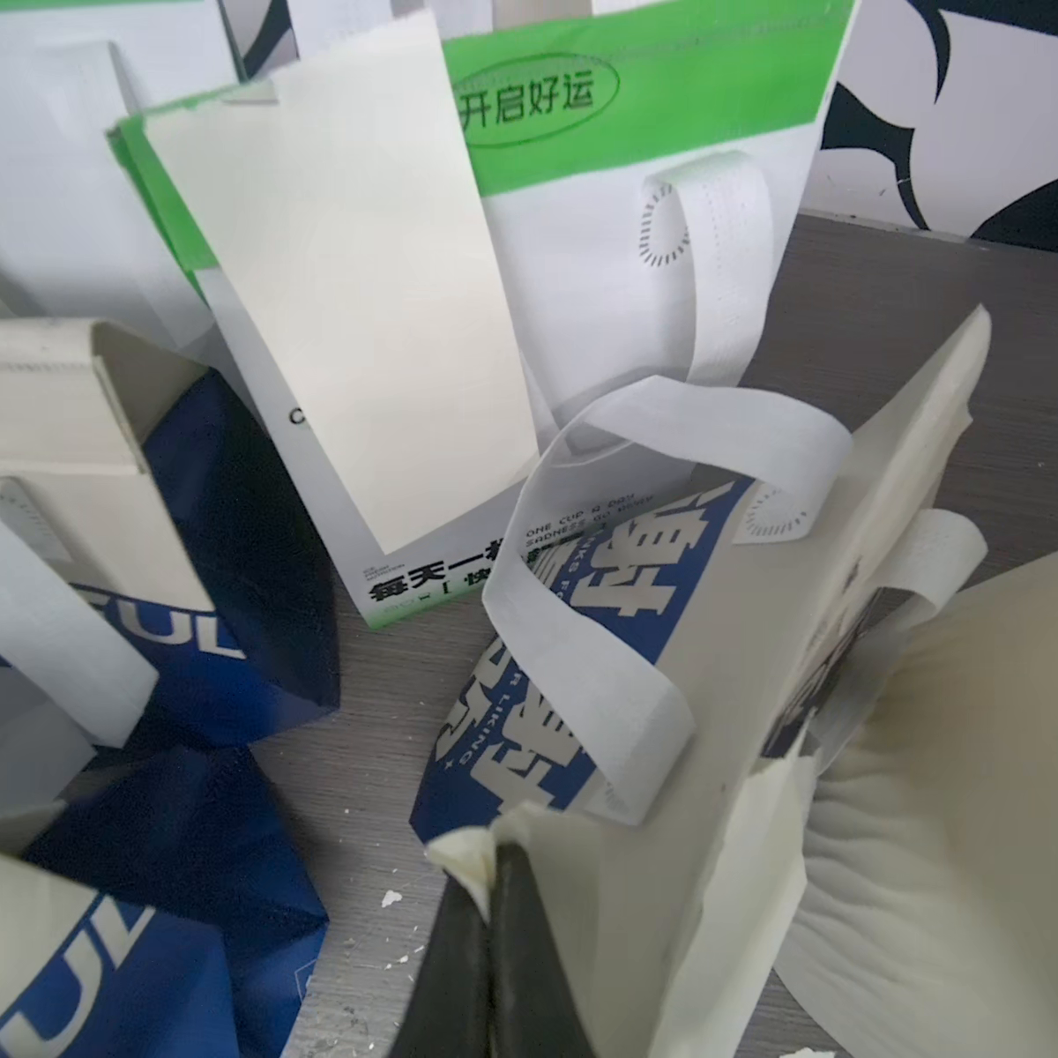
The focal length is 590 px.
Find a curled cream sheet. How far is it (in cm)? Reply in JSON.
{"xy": [316, 167], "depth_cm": 13.6}
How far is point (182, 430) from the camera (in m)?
0.181
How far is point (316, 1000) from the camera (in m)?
0.305
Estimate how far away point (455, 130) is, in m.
0.139
